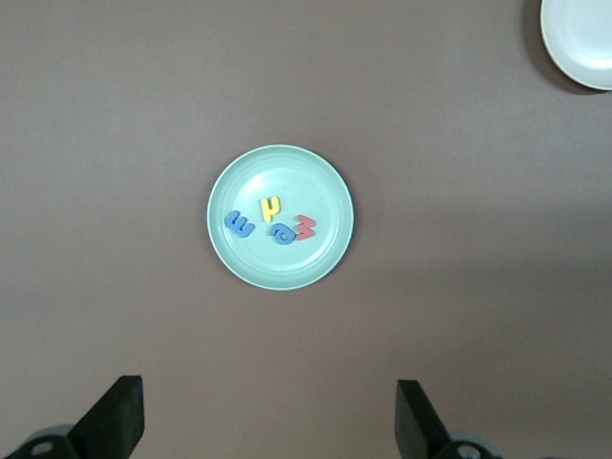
Find the distance between the spot at pixel column 194, row 139 and the camera. Answer in a sentence.
Answer:
That's 60 cm.
Next, the distance between the spot at pixel column 348, row 304 and the spot at pixel column 259, row 161. Tell me briefly.
Answer:
About 24 cm, straight-line.
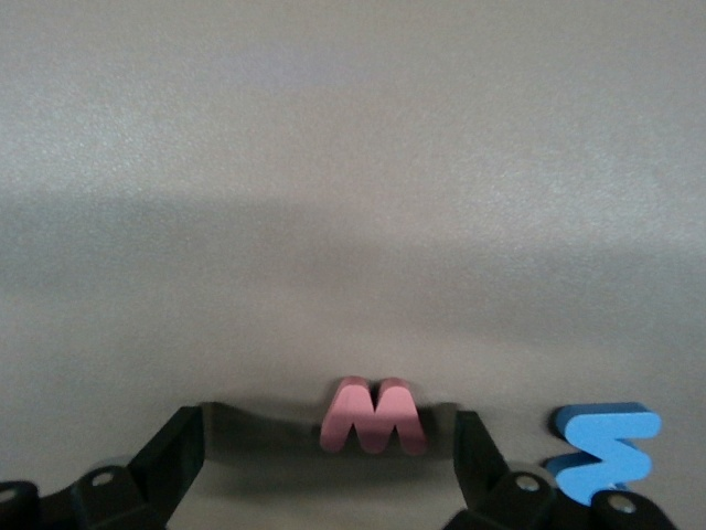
Find the distance between the spot at pixel column 253, row 103 and the camera. Answer in a sentence.
Answer:
That's 14 cm.
Next, the distance between the spot at pixel column 253, row 103 and the spot at pixel column 388, row 366. Tell me briefly.
Answer:
About 10 cm, straight-line.
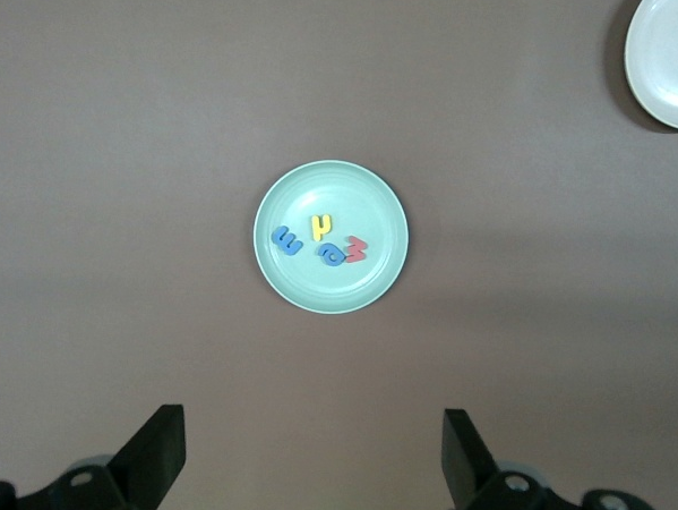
Find the distance between the spot at pixel column 632, row 136 and the camera. Answer in a sentence.
Answer:
That's 57 cm.
Next, the distance between the spot at pixel column 567, row 486 and the spot at pixel column 154, row 161. Tell me briefly.
Answer:
About 76 cm, straight-line.
